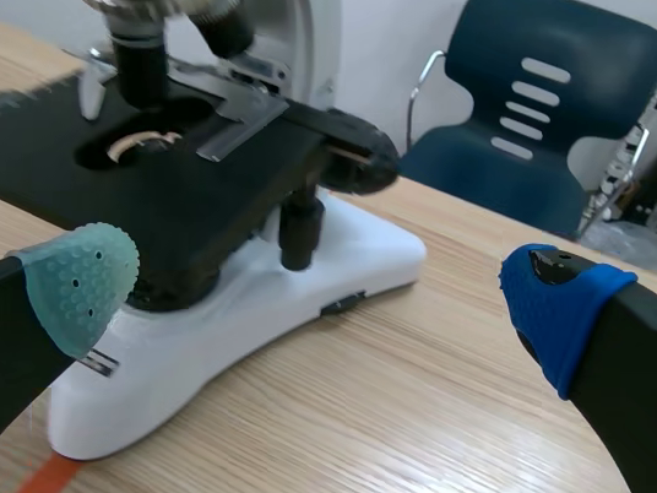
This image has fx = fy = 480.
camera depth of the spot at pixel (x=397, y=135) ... 1.35 metres
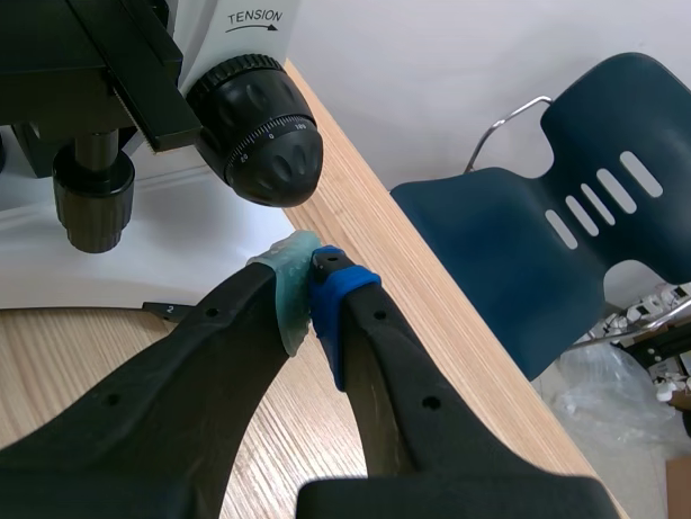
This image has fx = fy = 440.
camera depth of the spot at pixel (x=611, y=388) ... 1.37 metres
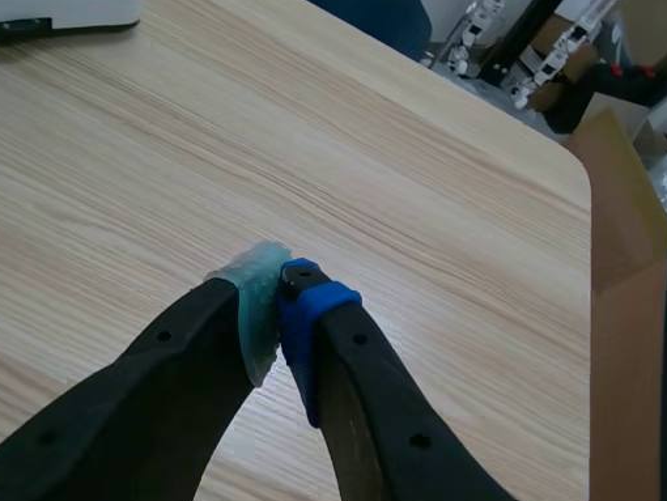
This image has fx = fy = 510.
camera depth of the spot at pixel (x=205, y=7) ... 0.42 metres
